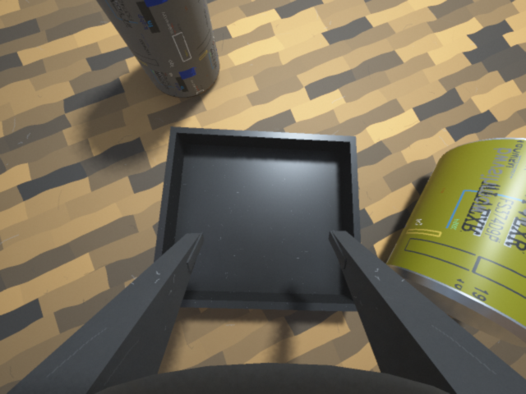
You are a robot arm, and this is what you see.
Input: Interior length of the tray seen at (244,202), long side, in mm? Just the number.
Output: 137
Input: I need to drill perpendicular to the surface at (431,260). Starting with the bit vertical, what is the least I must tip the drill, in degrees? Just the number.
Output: 63
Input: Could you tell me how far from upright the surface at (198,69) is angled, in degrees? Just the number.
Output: 0
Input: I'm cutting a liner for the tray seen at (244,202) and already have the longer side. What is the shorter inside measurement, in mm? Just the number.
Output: 120
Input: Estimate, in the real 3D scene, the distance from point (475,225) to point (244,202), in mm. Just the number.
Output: 146
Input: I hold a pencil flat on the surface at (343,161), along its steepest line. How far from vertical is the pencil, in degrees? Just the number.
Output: 3
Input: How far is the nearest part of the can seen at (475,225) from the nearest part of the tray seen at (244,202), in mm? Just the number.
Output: 18
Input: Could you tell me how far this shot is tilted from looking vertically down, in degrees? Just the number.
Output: 10
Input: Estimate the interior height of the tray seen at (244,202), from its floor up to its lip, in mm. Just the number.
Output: 20
